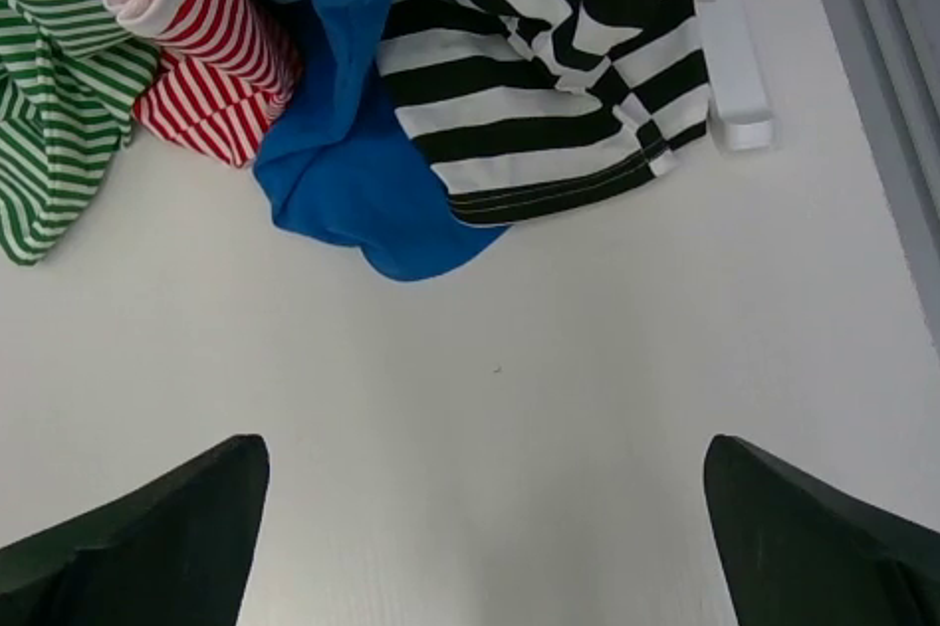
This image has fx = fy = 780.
Give me the fingertip distance to the blue fabric at <346, 179>. Report lengths in cm.

32.7 centimeters.

please estimate depth for the cloth at <530, 24>
Report lengths in cm.

37.0 centimeters.

Is the arm lined up on the cloth at <530, 24>, give or take 3 centimeters? Answer yes or no.

No.

